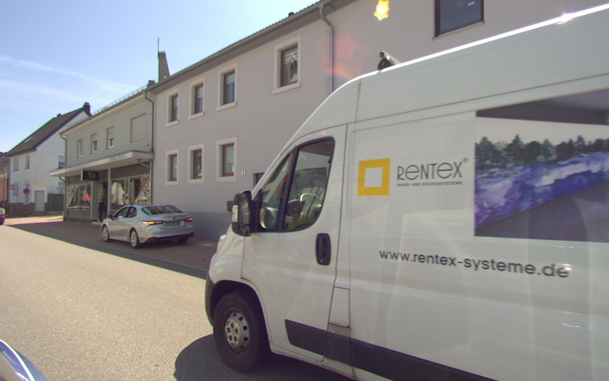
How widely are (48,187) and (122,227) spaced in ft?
109

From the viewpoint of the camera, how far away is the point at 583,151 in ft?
5.14

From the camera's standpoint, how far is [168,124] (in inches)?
635

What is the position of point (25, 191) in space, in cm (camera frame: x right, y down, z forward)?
(-2974, 7, 3734)

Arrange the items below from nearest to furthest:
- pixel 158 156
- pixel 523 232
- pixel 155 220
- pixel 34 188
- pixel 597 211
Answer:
pixel 597 211
pixel 523 232
pixel 155 220
pixel 158 156
pixel 34 188

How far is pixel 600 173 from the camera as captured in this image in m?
1.53

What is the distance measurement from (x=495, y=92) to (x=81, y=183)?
28474 mm

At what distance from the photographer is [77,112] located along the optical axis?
40.8 m

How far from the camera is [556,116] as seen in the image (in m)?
1.67

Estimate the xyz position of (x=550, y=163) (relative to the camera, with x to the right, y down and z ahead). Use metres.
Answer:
(1.16, -0.12, 1.66)

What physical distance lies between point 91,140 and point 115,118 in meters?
4.48

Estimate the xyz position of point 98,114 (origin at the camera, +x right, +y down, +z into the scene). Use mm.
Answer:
(-13530, -4845, 23027)

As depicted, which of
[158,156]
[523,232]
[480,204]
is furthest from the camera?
[158,156]

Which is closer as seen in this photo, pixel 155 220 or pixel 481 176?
pixel 481 176

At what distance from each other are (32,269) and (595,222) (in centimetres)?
975

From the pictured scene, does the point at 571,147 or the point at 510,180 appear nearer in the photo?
the point at 571,147

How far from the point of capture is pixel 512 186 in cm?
175

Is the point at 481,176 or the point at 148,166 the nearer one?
the point at 481,176

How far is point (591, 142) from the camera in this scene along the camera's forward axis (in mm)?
1561

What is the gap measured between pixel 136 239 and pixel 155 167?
6.56 metres

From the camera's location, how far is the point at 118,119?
67.5 feet

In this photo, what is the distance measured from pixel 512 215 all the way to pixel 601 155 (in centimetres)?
43

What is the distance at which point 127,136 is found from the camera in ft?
64.2
